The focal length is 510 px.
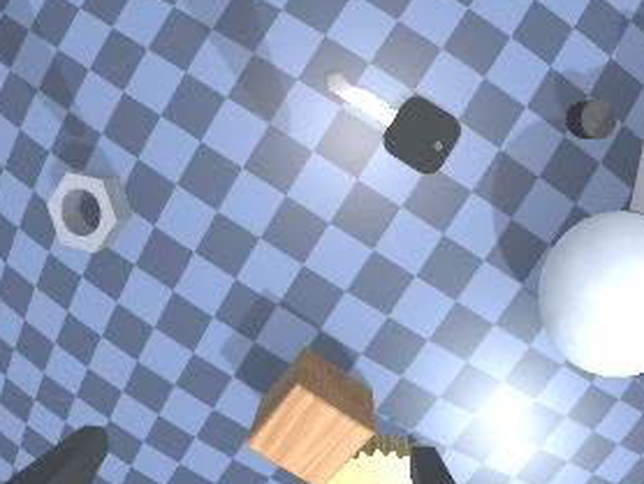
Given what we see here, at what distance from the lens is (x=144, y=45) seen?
204mm

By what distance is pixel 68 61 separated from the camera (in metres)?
0.208

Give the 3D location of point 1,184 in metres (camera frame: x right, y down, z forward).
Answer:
(-0.163, -0.027, 0.223)

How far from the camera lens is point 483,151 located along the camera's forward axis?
204 mm

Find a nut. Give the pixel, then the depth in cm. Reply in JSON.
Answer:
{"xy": [72, 216], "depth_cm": 21.5}

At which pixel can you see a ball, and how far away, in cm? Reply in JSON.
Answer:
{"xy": [617, 292], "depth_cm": 15.1}

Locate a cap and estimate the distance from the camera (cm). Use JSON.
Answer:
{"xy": [591, 119], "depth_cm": 18.1}

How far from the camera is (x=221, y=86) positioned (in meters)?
0.206

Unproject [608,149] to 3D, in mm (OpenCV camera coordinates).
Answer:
(127, -40, 199)

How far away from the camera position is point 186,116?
210 mm

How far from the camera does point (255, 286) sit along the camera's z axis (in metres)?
0.223

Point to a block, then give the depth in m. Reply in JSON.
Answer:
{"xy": [313, 420], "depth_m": 0.193}

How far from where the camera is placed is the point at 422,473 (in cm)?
10.5

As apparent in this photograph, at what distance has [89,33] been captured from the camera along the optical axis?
0.671 feet

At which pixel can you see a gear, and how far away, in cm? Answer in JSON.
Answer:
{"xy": [364, 475], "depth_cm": 22.2}

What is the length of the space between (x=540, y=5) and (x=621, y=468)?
0.248 meters

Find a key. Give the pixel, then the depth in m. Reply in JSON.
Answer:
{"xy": [406, 126], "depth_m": 0.200}
